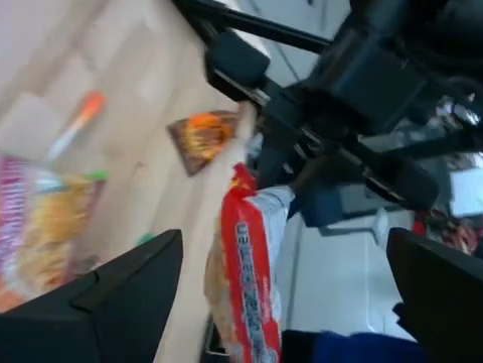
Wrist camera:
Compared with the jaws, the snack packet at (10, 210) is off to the left.
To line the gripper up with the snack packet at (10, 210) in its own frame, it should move 18.6 cm to the left and 4.0 cm down.
